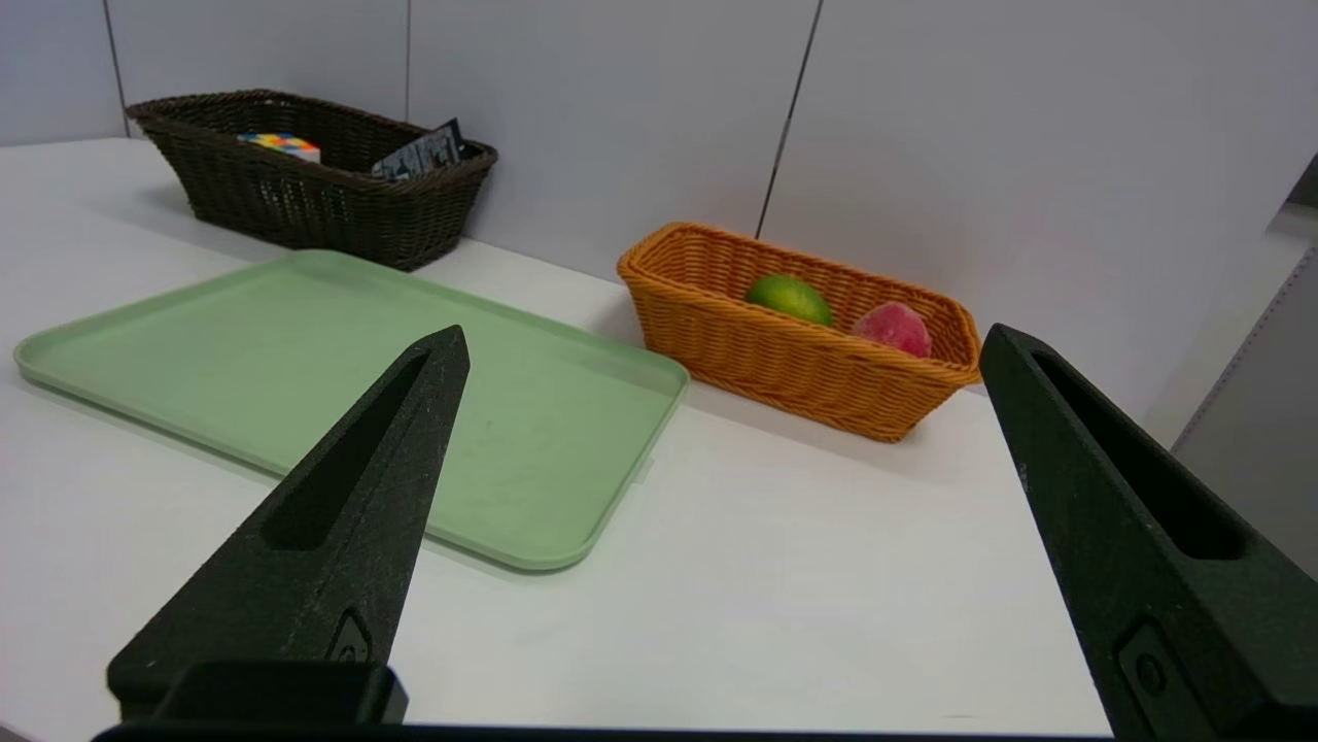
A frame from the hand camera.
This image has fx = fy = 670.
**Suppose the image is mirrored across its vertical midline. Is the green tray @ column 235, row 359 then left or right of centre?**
Right

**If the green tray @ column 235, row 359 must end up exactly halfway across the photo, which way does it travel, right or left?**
Right

